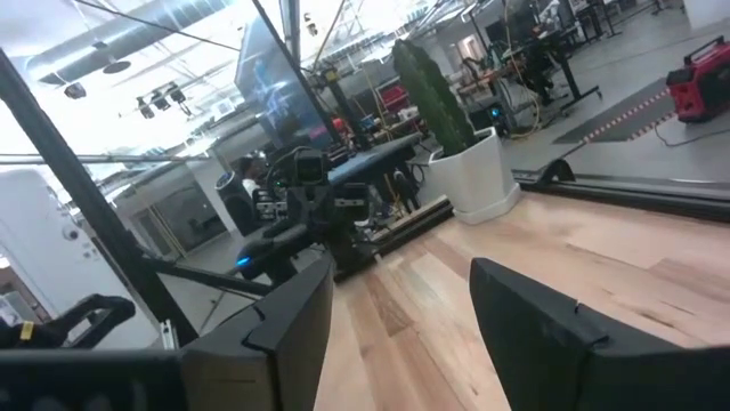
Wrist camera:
Compute the depth of pixel <148, 35> in camera coordinates. (in m) Roughly is fine. Just the number.
3.9
which is nearer, pixel <649, 330> or pixel <144, 148>
pixel <649, 330>
Verify: pixel <55, 273> has smaller depth from the camera than pixel <687, 260>. (yes/no)
No.
Which of these two is further from the camera: pixel <451, 41>, pixel <493, 199>?
pixel <451, 41>
Please give distance of pixel <55, 273> from pixel <687, 260>. (in m) Roughly is fine. Just the number.
4.2
dist pixel <148, 35> to pixel <144, 148>? (in m) Roughly is fine. Just the number.
1.2
